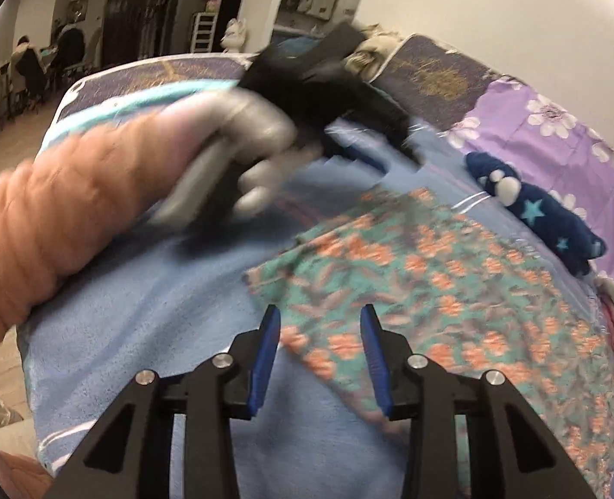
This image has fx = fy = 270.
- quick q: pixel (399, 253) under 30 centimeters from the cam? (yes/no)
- Yes
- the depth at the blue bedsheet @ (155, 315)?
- About 12.8 centimeters
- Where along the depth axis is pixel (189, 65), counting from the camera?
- About 50.4 centimeters
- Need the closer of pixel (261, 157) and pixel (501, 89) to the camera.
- Pixel (261, 157)
